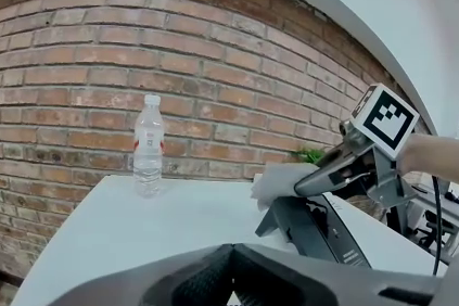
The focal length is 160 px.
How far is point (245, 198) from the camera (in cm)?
45.9
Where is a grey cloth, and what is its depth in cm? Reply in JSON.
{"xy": [279, 178], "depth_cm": 26.0}
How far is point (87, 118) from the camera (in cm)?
36.1
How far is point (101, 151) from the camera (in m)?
0.399
